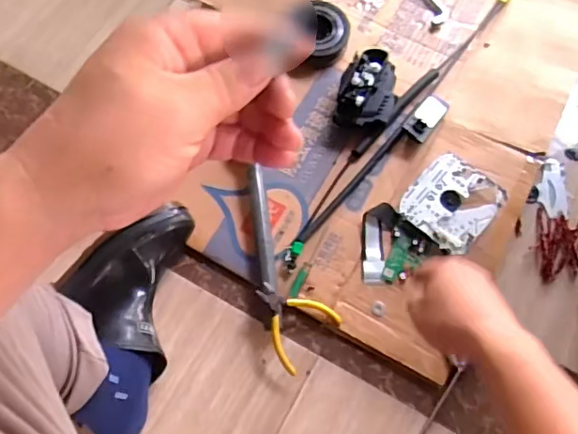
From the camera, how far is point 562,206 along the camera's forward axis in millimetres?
784

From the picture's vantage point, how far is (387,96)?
0.785 metres

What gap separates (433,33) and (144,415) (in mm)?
720

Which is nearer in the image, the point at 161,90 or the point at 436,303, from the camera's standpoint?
the point at 161,90

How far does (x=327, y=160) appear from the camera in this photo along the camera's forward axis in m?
0.798

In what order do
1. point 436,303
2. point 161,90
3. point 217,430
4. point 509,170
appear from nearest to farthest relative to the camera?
point 161,90 < point 436,303 < point 217,430 < point 509,170

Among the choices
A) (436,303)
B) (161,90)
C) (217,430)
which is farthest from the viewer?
(217,430)

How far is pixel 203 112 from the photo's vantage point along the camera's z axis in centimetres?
23.2

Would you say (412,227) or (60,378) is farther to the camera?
(412,227)

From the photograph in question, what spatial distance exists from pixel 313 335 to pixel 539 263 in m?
0.338

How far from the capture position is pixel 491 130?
799mm

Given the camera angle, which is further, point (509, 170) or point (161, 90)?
point (509, 170)

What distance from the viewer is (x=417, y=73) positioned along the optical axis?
83.7cm

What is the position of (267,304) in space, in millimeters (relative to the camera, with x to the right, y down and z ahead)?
(-27, 112, 686)

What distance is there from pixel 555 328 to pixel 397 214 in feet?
0.856

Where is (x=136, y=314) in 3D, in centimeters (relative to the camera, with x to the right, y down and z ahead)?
(-19.4, 12.4, 68.9)

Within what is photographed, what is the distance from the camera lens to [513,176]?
2.484ft

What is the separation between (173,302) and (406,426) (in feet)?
1.141

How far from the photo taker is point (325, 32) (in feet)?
2.780

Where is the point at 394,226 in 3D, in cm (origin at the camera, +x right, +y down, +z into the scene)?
(14.9, 1.4, 75.1)

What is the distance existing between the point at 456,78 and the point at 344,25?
0.643 ft

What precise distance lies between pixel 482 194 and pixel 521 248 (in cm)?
10.0

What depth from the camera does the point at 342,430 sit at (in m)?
0.681
